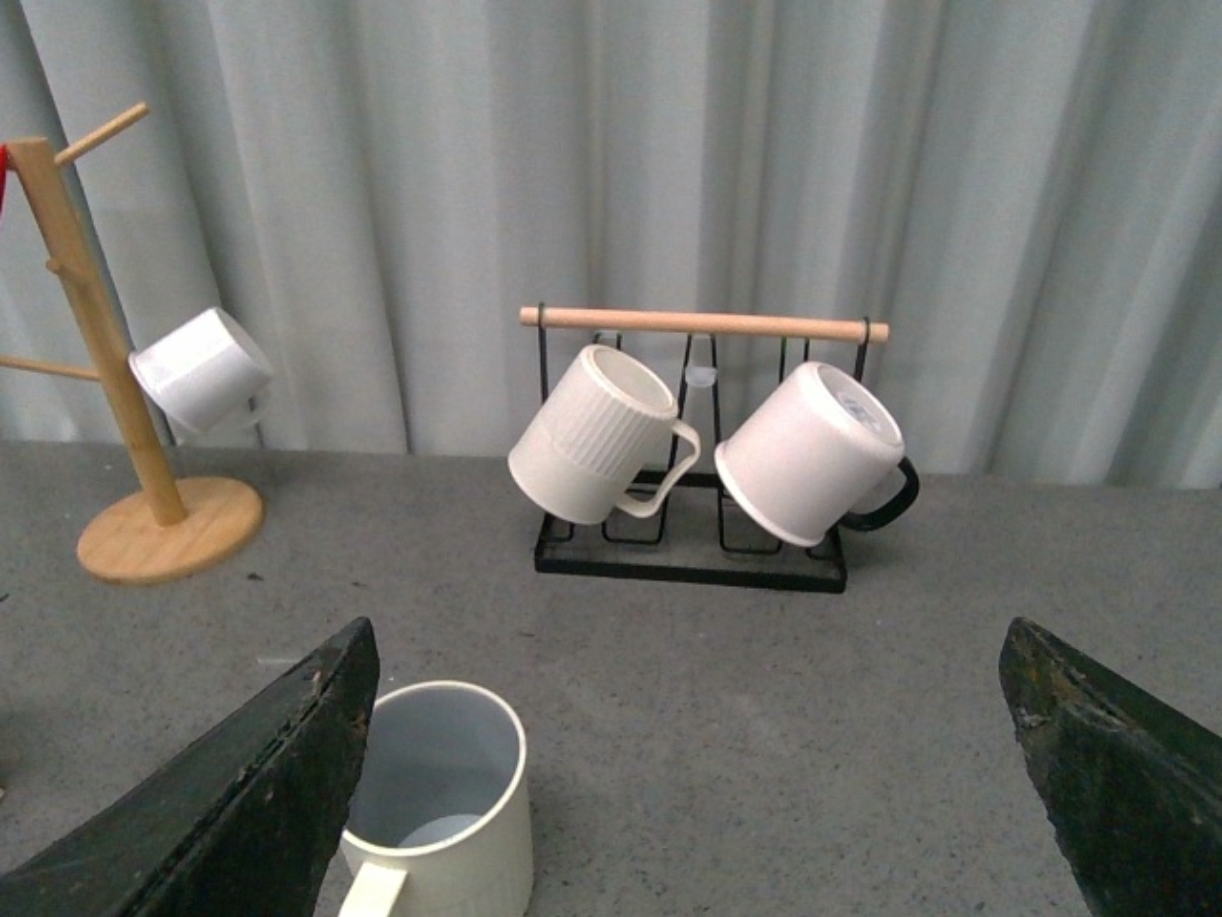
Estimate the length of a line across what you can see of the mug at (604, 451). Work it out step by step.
Real size ≈ 11.5 cm
Edge pixels: (556, 516), (659, 378)
Size in the image = √((659 - 556)² + (516 - 378)²) = 172 px
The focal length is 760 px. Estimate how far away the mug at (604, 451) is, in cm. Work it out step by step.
Distance = focal length · real size / size in the image = 760 · 11.5 / 172 = 50.8 cm
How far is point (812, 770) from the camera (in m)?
0.411
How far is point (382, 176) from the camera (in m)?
0.600
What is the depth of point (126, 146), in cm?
55.9
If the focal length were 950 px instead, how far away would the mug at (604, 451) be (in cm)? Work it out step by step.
Distance = focal length · real size / size in the image = 950 · 11.5 / 172 = 63.5 cm
